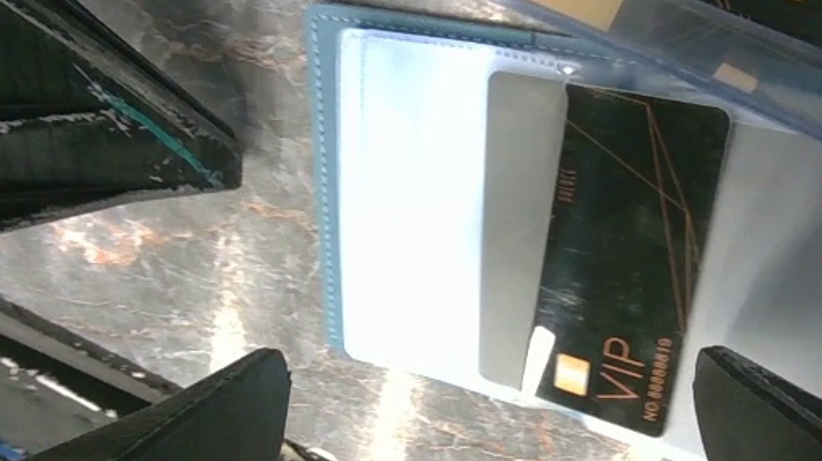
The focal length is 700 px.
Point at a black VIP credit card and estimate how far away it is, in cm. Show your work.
Pixel: (632, 257)
Endpoints: (546, 248), (698, 274)
Apparent size = sqrt((698 - 546)^2 + (274 - 248)^2) = 154 px
Actual size ≈ 3.6 cm
Depth = focal length * actual size / apparent size = 700 * 3.6 / 154 = 16.4 cm
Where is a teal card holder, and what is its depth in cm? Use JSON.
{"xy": [413, 198], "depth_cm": 17.9}
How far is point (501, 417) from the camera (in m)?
0.218
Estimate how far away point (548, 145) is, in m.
0.160
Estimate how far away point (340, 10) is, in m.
0.172
